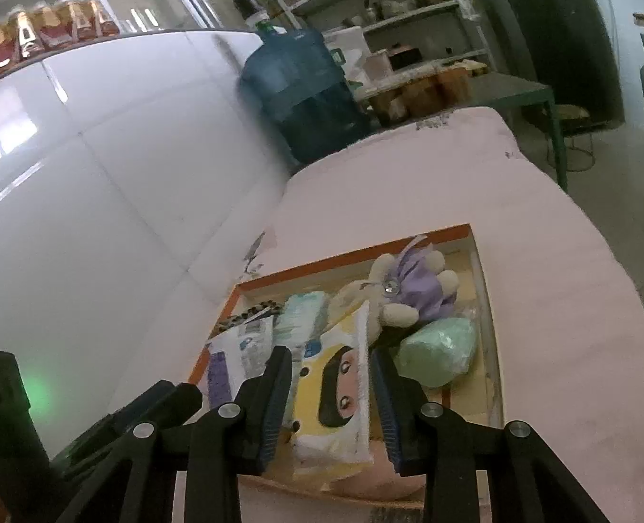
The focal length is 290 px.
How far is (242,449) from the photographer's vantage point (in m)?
0.064

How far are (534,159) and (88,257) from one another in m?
1.752

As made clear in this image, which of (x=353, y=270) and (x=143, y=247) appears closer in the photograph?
(x=353, y=270)

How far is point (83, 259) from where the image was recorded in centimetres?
29.1

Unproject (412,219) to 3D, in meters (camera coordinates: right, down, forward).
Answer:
(0.113, -0.053, 0.354)

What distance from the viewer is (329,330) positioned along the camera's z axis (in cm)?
20.8

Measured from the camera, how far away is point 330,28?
4.867ft

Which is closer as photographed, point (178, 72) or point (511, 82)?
point (178, 72)

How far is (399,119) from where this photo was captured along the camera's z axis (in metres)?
0.721

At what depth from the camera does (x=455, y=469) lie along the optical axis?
4.9 centimetres

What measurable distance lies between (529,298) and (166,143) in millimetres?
586

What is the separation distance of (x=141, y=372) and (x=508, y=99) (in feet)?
3.076

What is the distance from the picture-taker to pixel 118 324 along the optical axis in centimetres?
31.4

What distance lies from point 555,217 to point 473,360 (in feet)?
0.620

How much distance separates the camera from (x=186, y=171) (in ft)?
1.622

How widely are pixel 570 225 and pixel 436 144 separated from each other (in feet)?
1.082

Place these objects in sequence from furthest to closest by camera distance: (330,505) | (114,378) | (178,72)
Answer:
1. (178,72)
2. (114,378)
3. (330,505)

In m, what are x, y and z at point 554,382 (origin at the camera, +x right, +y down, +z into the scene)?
(0.153, 0.078, 0.135)

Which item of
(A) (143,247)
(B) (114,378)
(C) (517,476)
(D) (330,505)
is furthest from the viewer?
(A) (143,247)

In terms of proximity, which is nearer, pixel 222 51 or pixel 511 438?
pixel 511 438

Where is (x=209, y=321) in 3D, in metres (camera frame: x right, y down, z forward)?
(-0.186, 0.097, 0.454)

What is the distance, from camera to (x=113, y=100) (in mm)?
357

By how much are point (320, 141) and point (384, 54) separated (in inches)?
23.65
